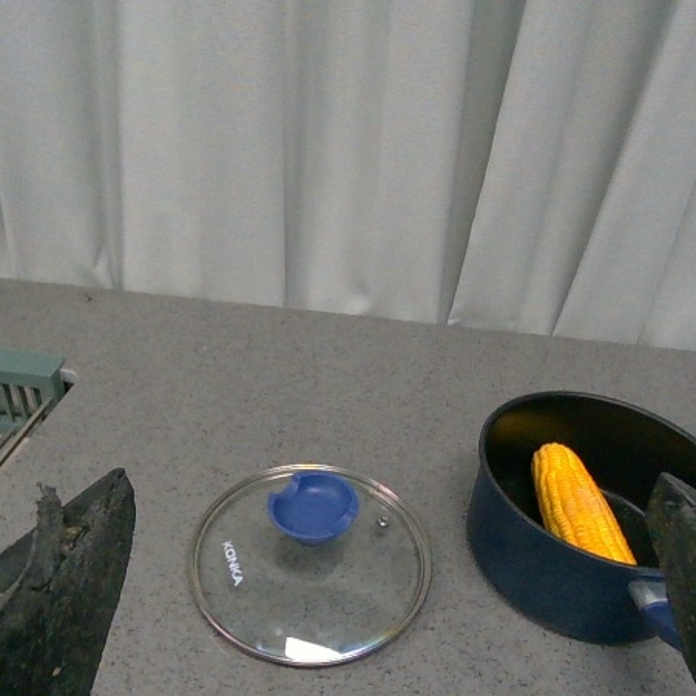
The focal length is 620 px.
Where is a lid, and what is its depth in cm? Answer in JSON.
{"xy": [321, 594], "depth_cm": 41.3}
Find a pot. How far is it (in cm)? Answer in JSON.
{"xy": [588, 598], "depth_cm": 36.6}
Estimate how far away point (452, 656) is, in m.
0.381
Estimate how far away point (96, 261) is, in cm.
75.3
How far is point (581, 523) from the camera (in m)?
0.403
